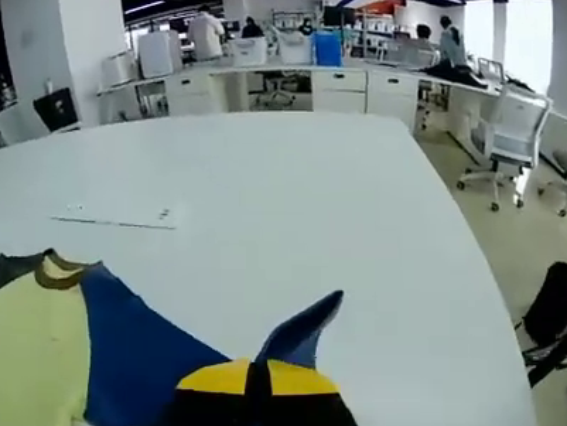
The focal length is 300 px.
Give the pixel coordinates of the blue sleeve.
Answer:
(299, 333)

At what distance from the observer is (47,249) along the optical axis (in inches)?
14.70

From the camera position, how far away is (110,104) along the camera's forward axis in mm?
2544

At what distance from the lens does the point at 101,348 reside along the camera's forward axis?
24.6 centimetres

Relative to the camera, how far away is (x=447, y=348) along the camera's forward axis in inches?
9.94

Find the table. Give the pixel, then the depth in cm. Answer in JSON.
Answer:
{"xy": [352, 227], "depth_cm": 42.5}

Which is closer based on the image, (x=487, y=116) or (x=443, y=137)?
(x=487, y=116)

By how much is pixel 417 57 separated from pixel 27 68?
460.5 centimetres

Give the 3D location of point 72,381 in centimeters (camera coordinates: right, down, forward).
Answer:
(-20.2, 16.7, 20.5)

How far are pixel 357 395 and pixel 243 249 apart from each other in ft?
0.764

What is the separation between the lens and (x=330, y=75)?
1.978 metres

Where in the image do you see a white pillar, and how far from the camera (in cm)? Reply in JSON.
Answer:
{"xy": [69, 29], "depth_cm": 185.5}

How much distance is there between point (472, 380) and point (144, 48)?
103.81 inches

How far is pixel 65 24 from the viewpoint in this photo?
70.22 inches

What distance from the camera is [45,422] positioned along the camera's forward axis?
16.3 cm

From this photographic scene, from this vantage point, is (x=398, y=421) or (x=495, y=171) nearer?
(x=398, y=421)

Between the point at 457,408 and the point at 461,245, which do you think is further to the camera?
the point at 461,245

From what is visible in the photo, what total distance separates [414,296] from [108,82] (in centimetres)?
283.4

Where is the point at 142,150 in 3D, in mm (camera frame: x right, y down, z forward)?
(-372, -169, 721)

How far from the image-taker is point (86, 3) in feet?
6.403
